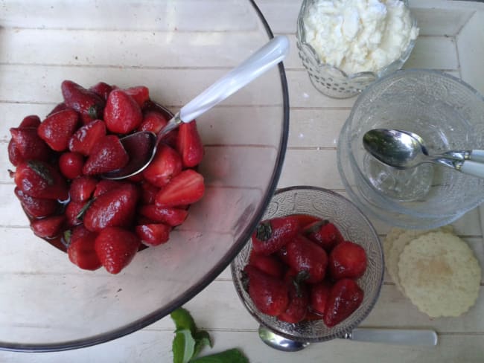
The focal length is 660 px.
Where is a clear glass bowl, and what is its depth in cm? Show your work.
Location: (348, 230)
Edge pixels: (308, 341), (329, 190)
Size in the image = √((329 - 308)² + (341 - 190)²) = 152 px
True size ≈ 12.3 cm
Distance from the camera = focal length · true size / size in the image = 660 · 12.3 / 152 = 53.4 cm
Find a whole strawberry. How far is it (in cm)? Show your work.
Location: (266, 291)
Edge pixels: (246, 266), (284, 311)
Size in the image = √((284 - 246)² + (311 - 266)²) = 59 px
True size ≈ 4.4 cm
Distance from the camera = focal length · true size / size in the image = 660 · 4.4 / 59 = 49.2 cm
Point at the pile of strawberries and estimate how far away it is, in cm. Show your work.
Location: (81, 166)
Edge pixels: (10, 141), (188, 205)
Size in the image = √((188 - 10)² + (205 - 141)²) = 189 px
True size ≈ 15.0 cm
Distance from the camera = focal length · true size / size in the image = 660 · 15.0 / 189 = 52.4 cm
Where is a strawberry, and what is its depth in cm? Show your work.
Location: (40, 181)
Edge pixels: (10, 172), (68, 194)
Size in the image = √((68 - 10)² + (194 - 172)²) = 62 px
True size ≈ 4.8 cm
Distance from the camera = focal length · true size / size in the image = 660 · 4.8 / 62 = 51.1 cm
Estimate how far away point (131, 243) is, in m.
0.492
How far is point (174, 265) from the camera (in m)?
0.501
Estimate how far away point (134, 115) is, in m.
0.524
